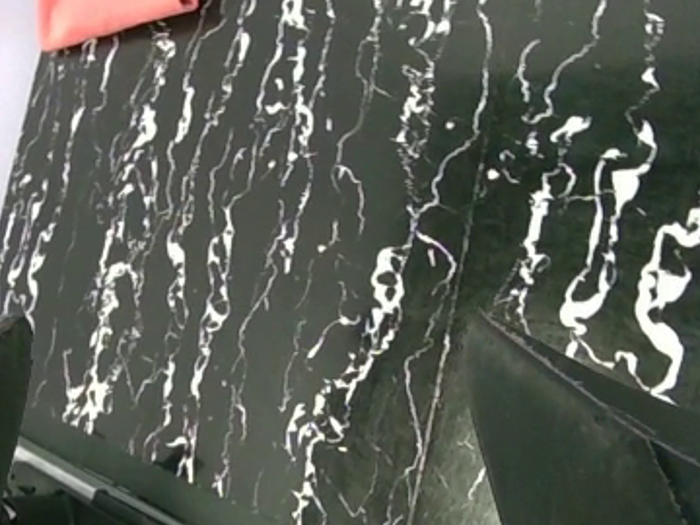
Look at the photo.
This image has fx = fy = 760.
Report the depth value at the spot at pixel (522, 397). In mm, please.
Approx. 124 millimetres

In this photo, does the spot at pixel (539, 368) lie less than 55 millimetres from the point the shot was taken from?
No

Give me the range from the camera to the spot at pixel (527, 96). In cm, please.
Approx. 48.6 centimetres

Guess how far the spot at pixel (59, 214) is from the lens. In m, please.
Approx. 0.768 metres

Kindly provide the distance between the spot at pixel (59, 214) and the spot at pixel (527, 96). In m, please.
Approx. 0.504 metres

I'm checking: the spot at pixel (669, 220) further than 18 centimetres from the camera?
Yes

